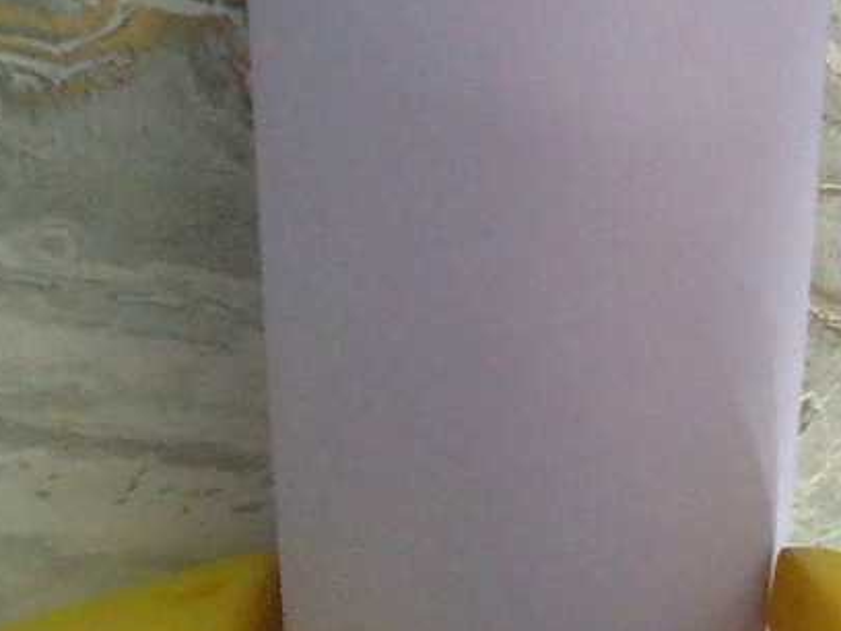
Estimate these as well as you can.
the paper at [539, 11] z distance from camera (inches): 2.5
